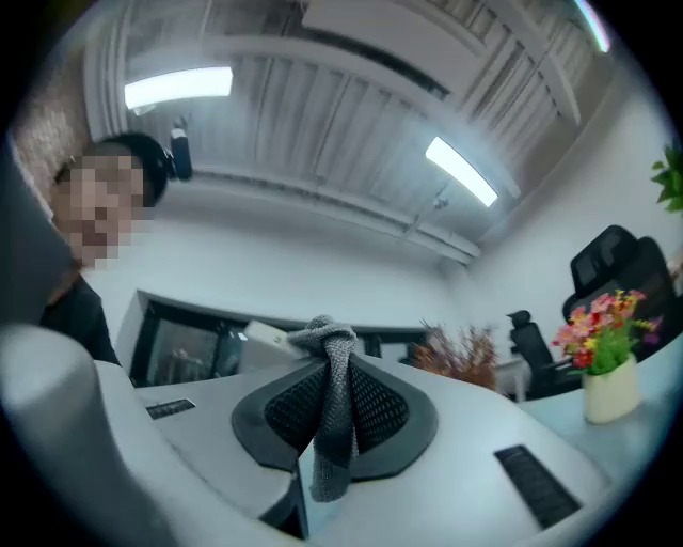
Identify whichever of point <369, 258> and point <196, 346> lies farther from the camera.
Point <369, 258>

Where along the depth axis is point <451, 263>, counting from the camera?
About 3.00 meters

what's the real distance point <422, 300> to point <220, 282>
About 2.89 meters

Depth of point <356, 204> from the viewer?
About 1.74 meters

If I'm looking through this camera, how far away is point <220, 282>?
About 1.57 meters

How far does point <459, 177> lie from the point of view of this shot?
About 1.35 meters

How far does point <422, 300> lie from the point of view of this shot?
About 2.50 meters

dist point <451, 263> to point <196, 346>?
About 4.38 meters

